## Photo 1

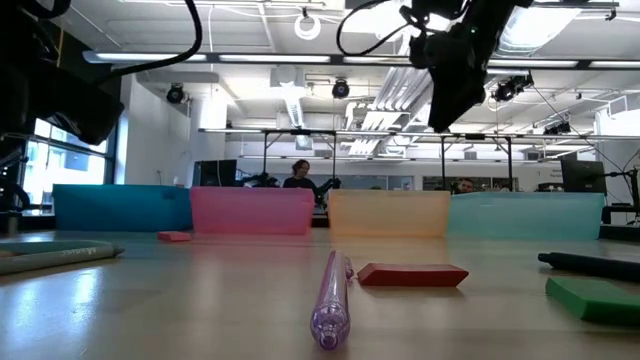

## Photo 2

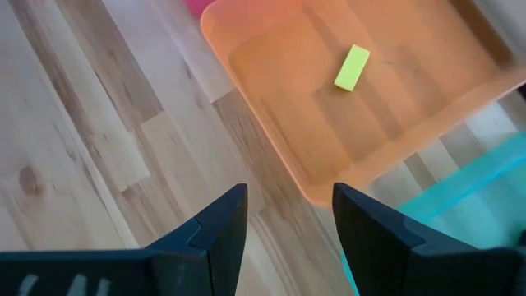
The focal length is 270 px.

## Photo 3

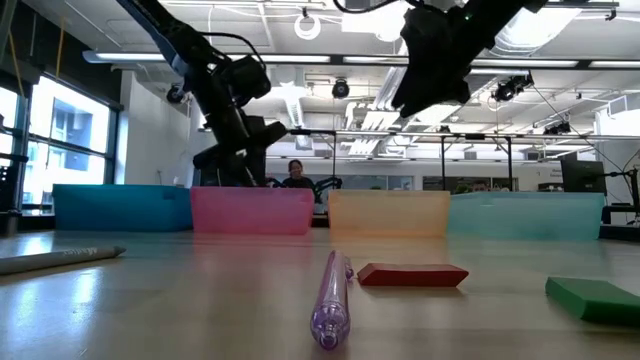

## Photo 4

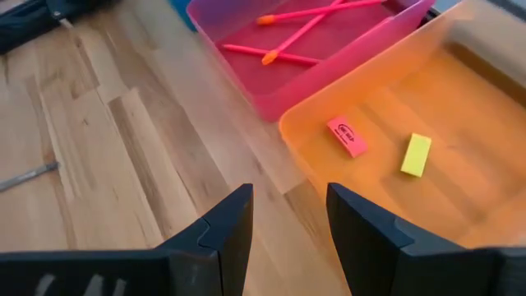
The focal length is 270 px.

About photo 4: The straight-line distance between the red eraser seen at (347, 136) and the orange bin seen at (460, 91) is 15cm.
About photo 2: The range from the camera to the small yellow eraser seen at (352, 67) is 27cm.
